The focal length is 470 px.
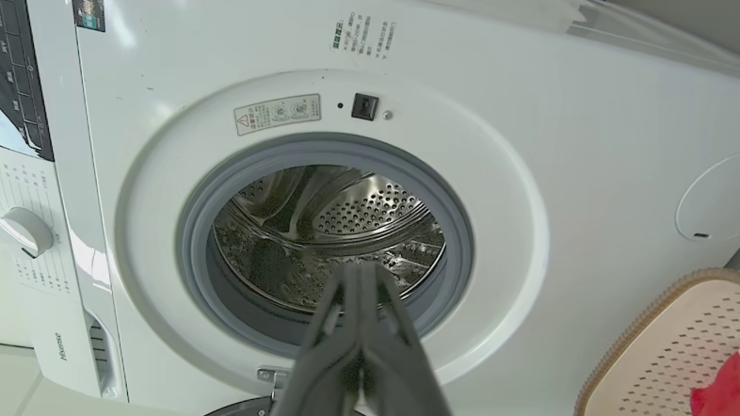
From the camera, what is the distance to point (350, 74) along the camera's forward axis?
0.421m

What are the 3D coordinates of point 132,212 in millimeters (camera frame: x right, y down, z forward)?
(-251, 4, 484)

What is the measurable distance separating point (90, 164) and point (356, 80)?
26.7 centimetres

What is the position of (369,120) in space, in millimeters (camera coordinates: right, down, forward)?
(-2, -81, 448)

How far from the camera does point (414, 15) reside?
38.2cm

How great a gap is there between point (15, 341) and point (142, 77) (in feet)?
4.621

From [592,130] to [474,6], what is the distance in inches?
6.19

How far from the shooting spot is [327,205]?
936mm

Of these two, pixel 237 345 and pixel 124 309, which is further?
pixel 237 345

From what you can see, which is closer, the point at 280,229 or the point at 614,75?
the point at 614,75

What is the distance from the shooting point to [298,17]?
37.9 centimetres

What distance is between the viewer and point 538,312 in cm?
57.5

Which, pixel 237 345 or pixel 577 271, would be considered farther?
pixel 237 345

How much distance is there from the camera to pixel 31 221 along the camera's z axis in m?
0.483

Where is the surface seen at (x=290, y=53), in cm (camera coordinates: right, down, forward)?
(-6.6, -12.6, 39.3)

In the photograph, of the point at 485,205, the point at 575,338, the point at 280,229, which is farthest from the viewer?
the point at 280,229

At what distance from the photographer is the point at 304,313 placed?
0.699 metres

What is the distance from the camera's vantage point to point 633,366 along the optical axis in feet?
1.772

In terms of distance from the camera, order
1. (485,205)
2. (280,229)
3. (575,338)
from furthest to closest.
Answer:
(280,229), (575,338), (485,205)

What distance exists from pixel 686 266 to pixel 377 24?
452mm

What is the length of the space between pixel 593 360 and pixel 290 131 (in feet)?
1.679

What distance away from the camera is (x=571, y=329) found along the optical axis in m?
0.596

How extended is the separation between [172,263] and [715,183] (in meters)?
0.592
